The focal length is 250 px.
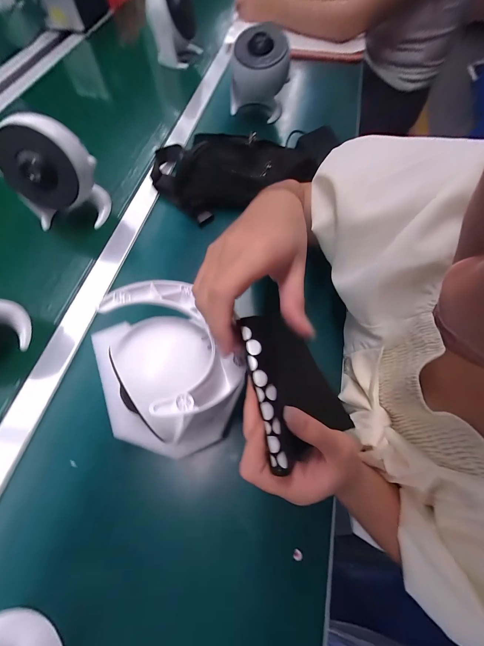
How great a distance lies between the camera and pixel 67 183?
371mm

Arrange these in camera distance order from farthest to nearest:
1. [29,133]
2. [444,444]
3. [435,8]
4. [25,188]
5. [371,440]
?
[435,8]
[25,188]
[29,133]
[371,440]
[444,444]

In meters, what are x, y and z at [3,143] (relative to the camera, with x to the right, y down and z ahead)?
(-0.313, -0.236, 0.329)

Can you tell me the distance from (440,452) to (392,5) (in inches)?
41.58

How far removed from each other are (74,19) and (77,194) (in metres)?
0.805

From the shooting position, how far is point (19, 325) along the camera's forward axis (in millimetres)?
339

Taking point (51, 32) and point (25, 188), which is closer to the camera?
point (25, 188)

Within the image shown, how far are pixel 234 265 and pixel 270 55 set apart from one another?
56.6 cm

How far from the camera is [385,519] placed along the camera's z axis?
9.35 inches

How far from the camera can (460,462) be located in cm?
19.8

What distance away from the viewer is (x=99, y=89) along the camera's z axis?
868 mm

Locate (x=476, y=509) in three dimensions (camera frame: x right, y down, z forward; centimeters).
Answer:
(17.2, 13.7, 18.4)

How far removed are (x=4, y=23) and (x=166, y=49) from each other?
0.831 meters

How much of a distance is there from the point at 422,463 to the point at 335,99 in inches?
36.25

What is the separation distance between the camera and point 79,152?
0.366 metres

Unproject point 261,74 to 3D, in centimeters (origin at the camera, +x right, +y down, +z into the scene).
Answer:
(3.8, -49.2, 49.7)

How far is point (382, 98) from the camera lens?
0.804 m

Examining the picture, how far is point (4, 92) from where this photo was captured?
2.693 feet

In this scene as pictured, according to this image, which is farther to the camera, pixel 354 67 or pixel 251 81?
pixel 354 67

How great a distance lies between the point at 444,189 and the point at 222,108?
0.582 meters

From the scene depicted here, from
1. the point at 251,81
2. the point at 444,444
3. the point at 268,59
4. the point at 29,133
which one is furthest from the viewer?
the point at 251,81

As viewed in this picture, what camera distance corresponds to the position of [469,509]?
0.187 m
